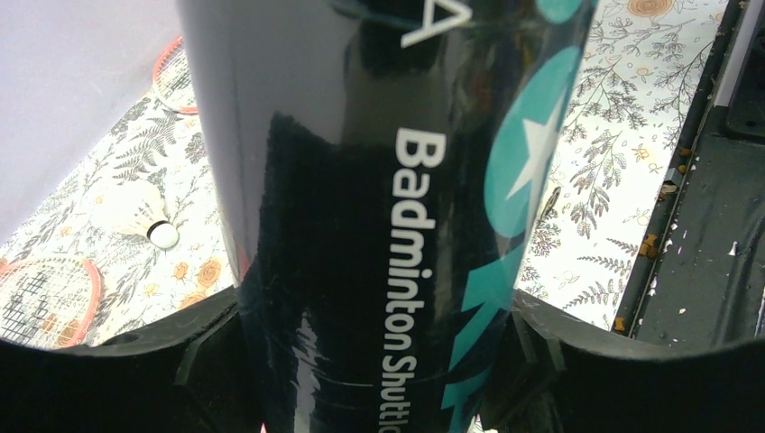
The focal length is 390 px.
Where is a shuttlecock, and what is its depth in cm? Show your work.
Position in the image: (128, 212)
Endpoints: (132, 234), (150, 183)
Size in pixels = sqrt((150 - 132)^2 + (234 - 183)^2) = 54 px
Physical size: about 6.1 cm
Distance from the camera = focal length * physical size / size in pixels = 390 * 6.1 / 54 = 44.1 cm
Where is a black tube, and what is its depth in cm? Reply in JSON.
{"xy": [378, 171], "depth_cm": 5.3}
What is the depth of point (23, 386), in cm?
4.4
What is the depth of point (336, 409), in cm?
7.7
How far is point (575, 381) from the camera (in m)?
0.067
